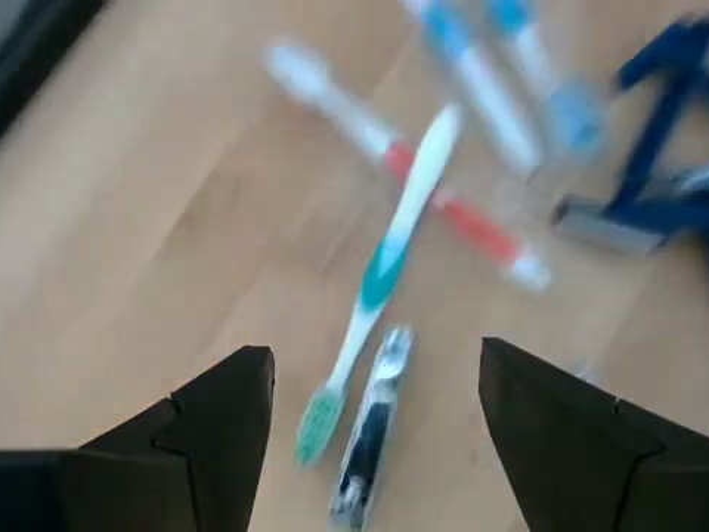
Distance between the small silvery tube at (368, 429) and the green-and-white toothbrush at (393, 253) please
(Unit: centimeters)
7.0 cm
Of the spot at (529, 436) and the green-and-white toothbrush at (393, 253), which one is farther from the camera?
the green-and-white toothbrush at (393, 253)
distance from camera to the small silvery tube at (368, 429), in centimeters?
18.5 cm
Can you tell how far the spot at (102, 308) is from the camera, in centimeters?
21.4 cm
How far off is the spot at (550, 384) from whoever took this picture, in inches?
3.2 in
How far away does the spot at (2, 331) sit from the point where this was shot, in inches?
8.5 in
